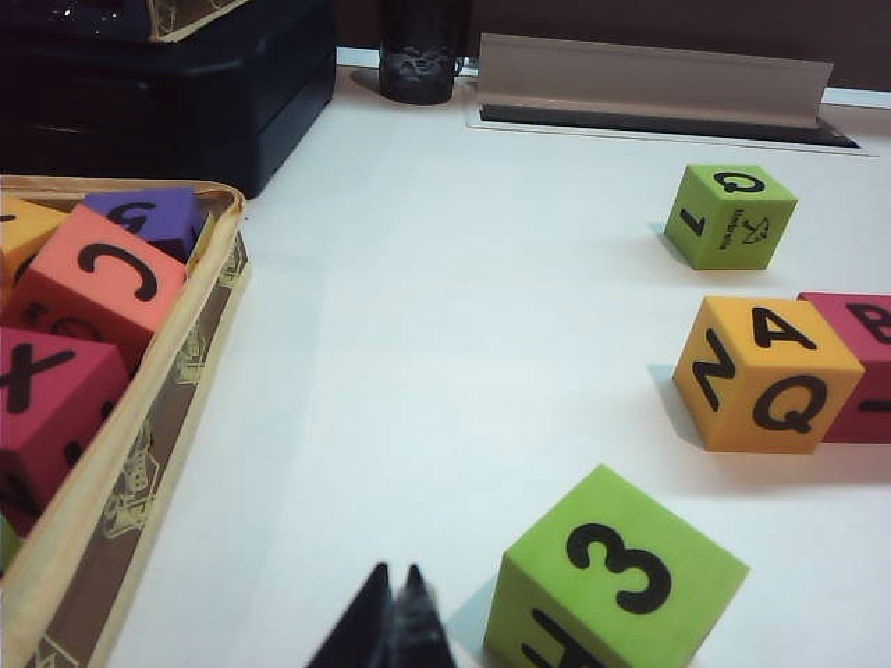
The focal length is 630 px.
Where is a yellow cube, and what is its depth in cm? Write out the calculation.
Location: (766, 375)
Opposite edges: (766, 452), (771, 300)
Span in pixels = sqrt((771 - 766)^2 + (452 - 300)^2) = 152 px
Real span: about 6.8 cm
Depth = focal length * real span / span in pixels = 630 * 6.8 / 152 = 28.2 cm
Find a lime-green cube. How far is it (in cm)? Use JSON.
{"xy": [610, 585], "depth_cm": 17.1}
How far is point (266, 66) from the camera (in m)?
0.418
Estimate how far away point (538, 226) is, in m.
0.439
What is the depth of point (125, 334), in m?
0.248
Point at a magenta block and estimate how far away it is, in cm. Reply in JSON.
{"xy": [63, 383], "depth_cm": 20.9}
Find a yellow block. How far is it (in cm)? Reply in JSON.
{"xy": [29, 223], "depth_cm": 29.2}
